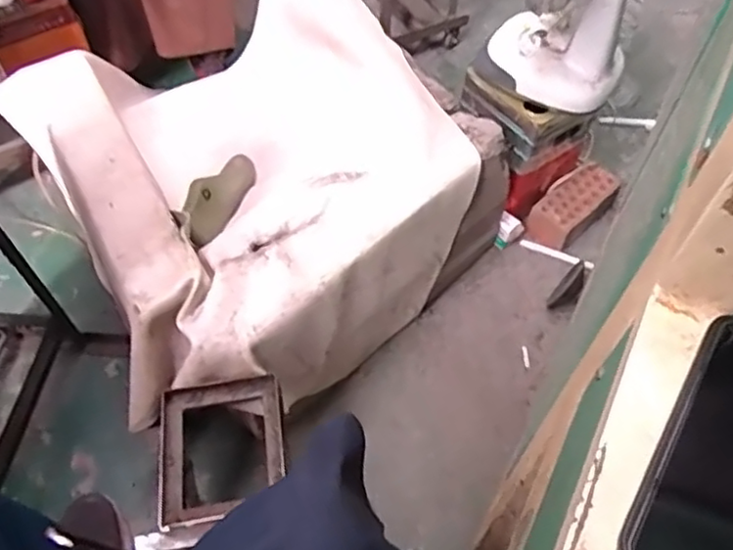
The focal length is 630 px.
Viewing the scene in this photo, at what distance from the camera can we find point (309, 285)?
3.525ft

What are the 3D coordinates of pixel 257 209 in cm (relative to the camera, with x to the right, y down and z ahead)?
(-19.6, -11.7, 114.0)

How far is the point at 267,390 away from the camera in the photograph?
3.420 ft

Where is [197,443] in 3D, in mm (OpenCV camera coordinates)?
(-336, 335, 1256)

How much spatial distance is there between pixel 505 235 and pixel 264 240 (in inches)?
26.52

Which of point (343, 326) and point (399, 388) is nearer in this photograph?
point (343, 326)

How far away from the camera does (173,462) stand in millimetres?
991

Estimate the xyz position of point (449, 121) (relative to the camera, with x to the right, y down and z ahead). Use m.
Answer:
(0.173, -0.319, 1.317)

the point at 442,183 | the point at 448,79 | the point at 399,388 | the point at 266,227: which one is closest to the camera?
the point at 266,227

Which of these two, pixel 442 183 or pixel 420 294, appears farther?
pixel 420 294

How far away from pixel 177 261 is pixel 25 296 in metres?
0.583

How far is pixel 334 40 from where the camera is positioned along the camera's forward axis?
149.5 centimetres

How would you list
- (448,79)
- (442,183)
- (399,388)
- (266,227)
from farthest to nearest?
(448,79)
(399,388)
(442,183)
(266,227)

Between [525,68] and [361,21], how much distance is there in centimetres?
41.8

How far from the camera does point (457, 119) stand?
1.332m

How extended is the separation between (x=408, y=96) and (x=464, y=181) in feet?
0.857

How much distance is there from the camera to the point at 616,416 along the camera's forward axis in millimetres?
352

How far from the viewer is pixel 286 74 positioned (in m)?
1.506

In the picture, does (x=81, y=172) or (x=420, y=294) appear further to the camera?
(x=420, y=294)

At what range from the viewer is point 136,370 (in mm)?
1071

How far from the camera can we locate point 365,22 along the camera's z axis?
4.964ft

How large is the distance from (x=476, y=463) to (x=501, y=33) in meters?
0.937

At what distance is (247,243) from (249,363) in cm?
21.4
